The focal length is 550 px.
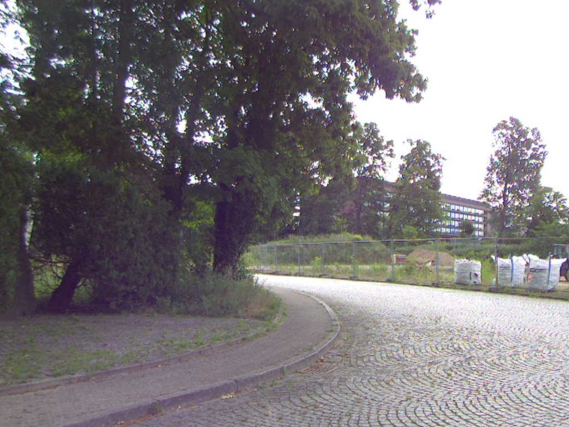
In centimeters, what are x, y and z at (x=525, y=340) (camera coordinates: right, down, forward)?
(419, 211, 933)

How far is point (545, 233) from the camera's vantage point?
7278cm

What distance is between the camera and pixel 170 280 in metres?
14.2

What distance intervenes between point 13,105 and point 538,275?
17.8 m

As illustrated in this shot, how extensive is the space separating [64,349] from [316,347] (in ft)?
12.5

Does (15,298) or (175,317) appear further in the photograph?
(15,298)

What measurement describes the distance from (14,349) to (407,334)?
668 centimetres

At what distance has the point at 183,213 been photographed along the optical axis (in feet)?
64.3

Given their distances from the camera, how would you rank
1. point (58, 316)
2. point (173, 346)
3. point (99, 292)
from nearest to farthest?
point (173, 346) < point (58, 316) < point (99, 292)

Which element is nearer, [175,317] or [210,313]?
[175,317]

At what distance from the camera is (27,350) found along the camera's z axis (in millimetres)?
7234

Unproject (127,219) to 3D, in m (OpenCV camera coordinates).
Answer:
(-3.41, 0.13, 12.00)

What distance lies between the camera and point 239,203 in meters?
19.1

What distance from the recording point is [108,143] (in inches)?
544

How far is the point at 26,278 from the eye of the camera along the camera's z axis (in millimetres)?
15036

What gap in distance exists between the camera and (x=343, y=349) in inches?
354

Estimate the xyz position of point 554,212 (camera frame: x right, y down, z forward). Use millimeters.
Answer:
(38347, -77, 77796)

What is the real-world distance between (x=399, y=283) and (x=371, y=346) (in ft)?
47.8

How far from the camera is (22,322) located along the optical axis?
10.1m

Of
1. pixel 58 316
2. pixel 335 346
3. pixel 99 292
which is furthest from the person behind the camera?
pixel 99 292

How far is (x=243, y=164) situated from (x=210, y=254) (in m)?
6.39

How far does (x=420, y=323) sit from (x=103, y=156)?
335 inches

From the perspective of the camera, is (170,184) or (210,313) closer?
(210,313)
